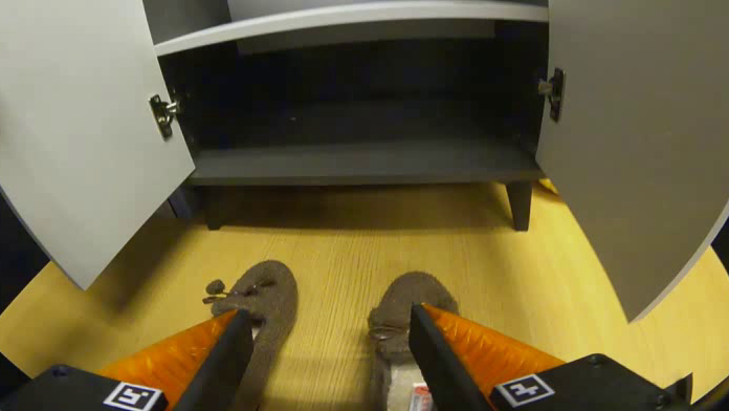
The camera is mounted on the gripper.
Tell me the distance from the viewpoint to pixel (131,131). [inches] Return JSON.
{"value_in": 11.7}
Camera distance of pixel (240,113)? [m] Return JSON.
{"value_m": 0.576}
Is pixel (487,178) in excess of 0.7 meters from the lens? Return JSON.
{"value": false}
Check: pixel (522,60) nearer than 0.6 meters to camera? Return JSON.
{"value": true}
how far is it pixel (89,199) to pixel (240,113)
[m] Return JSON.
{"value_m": 0.386}
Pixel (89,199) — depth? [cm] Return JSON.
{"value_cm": 24.4}
